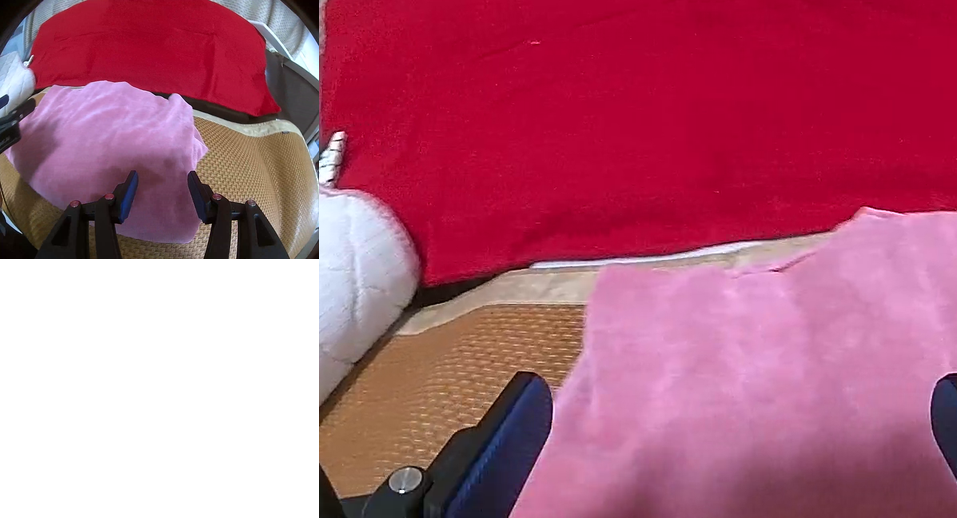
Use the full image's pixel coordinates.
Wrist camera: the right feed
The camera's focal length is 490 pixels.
### Which is more close to camera, the spot at (927, 351) or the spot at (701, 342)?
spot at (927, 351)

### Tell me how far into the scene the spot at (422, 348) sits, measured from the camera. Measure in centimetres. No need to be exact.
43

### Find the depth of the pink garment at (899, 410). Measure in centimetres. No need to be exact.
17

### How far does the spot at (682, 455) lie from the point of view of this shot? Measure in centimetres. No need to be exact.
20

### Tell me the distance between the pink garment at (899, 410) and the spot at (927, 351). Measure in centimetres. No need to be exact.
3

